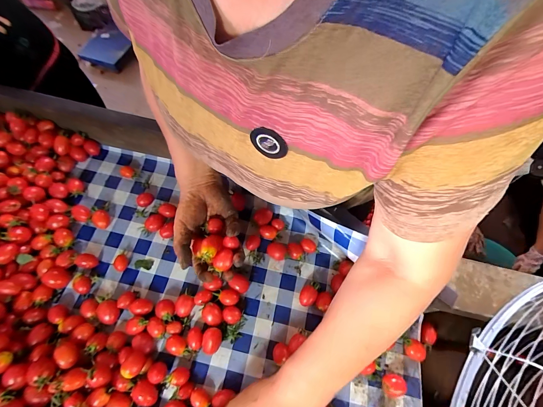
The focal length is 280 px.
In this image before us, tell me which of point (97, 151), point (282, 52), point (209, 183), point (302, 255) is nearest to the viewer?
point (282, 52)

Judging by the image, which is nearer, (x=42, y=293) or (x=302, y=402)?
(x=302, y=402)

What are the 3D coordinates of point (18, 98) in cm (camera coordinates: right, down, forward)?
(-43.3, -18.1, 47.9)

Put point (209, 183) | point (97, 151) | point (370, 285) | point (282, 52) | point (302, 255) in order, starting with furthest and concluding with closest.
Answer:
1. point (97, 151)
2. point (302, 255)
3. point (209, 183)
4. point (370, 285)
5. point (282, 52)

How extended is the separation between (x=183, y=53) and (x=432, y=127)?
20.4 cm

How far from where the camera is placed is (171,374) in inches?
14.21

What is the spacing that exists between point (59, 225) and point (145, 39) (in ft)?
1.145

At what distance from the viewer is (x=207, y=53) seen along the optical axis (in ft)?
0.765

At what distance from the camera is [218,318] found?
402mm

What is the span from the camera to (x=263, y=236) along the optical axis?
1.537 ft

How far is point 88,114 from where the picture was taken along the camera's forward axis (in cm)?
46.5

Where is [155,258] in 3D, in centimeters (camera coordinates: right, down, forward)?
(-18.7, 8.8, 45.1)

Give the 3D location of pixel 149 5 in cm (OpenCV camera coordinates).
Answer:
(-10.0, -16.2, 22.9)

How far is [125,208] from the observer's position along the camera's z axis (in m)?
0.483

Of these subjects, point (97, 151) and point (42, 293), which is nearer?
point (42, 293)

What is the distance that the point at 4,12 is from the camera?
67.5cm

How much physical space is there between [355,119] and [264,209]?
30.1 cm

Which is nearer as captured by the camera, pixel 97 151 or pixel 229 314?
pixel 229 314

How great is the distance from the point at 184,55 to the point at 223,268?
0.244 meters

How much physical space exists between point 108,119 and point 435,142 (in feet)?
1.543

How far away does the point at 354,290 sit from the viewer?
0.296 meters

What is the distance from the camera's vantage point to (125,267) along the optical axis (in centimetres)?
43.7

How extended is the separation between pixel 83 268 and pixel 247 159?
344 mm
